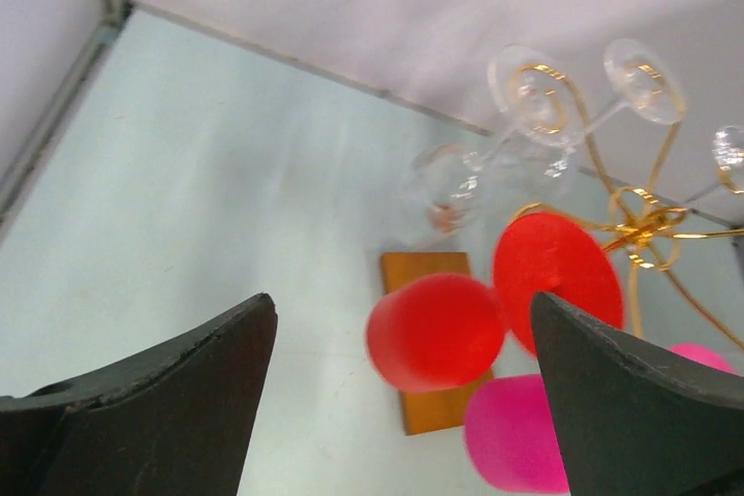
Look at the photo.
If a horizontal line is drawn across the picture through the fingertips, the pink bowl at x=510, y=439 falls below it.
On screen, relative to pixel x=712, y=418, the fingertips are higher.
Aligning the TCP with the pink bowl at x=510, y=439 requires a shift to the right.
